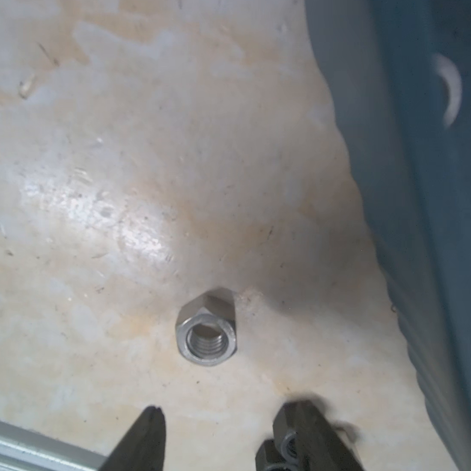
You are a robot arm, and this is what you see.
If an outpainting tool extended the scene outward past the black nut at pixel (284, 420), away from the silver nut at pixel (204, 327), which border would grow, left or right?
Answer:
right
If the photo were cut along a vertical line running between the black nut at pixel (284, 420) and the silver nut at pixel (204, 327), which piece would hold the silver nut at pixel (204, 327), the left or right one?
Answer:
left
